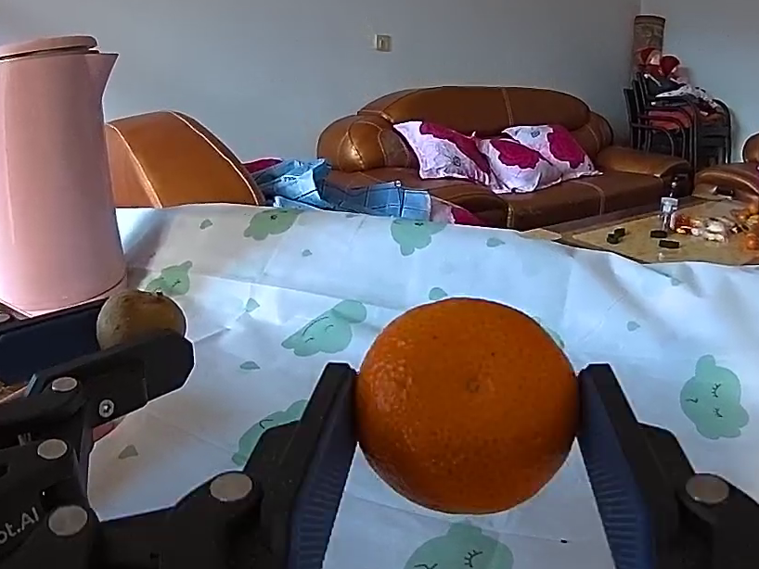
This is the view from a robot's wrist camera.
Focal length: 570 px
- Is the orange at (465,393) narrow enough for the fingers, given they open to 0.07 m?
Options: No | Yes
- Yes
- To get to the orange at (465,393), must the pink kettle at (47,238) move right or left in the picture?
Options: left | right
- right
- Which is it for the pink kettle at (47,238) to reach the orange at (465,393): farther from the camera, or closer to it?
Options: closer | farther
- closer
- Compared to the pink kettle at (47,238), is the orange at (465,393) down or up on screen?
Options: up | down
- down
